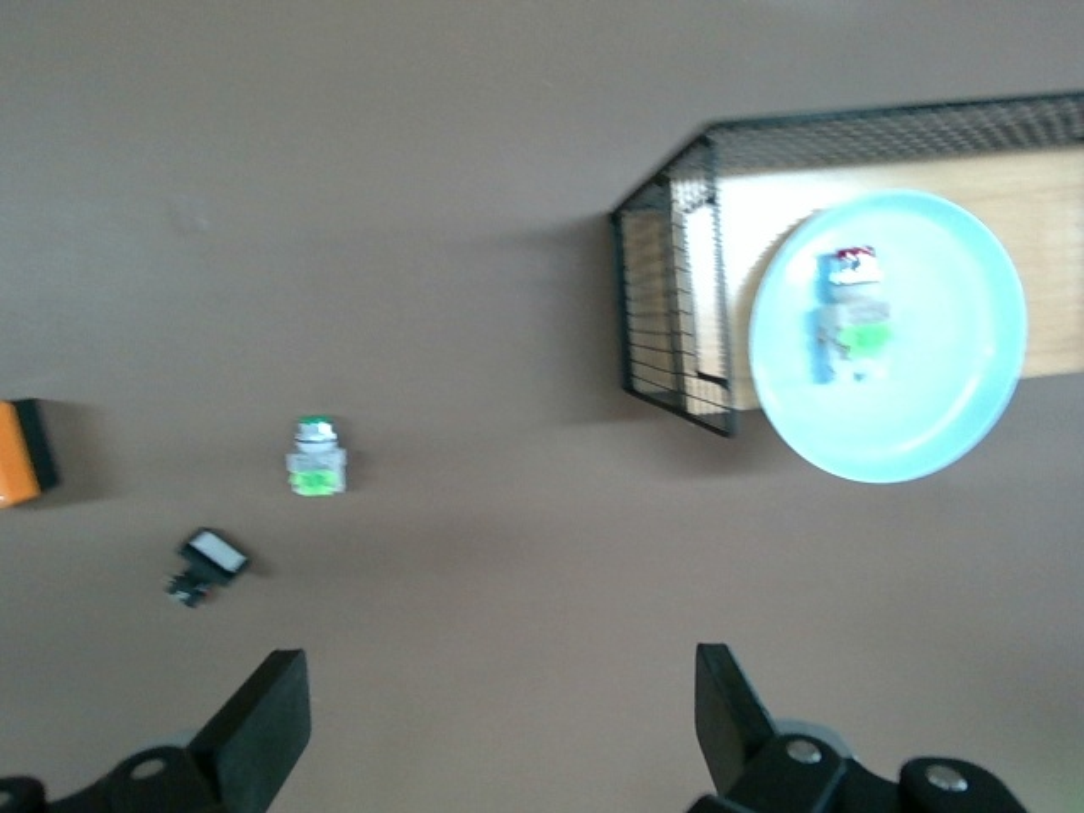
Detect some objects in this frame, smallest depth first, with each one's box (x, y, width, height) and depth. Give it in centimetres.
- black wire basket: [610, 91, 474, 344]; 36.5 cm
- small clear bottle: [816, 246, 77, 137]; 40.3 cm
- light blue plate: [750, 190, 276, 293]; 43.7 cm
- orange and black box: [0, 400, 59, 108]; 50.3 cm
- small black object: [166, 528, 83, 80]; 53.7 cm
- small clear bottle: [286, 415, 61, 81]; 53.7 cm

